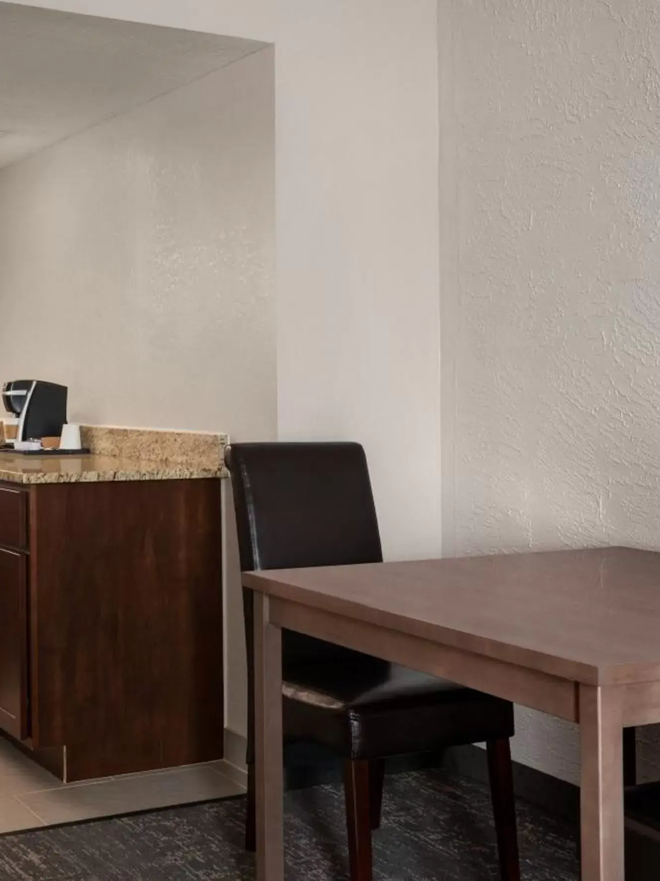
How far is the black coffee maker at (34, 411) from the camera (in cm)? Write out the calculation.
Edge pixels: (2, 400), (67, 400)
True size ~ 22.9 cm
Size in pixels = 67 - 2 = 65 px
Focal length ~ 1270 px
Depth = focal length * true size / size in pixels = 1270 * 22.9 / 65 = 447.4 cm
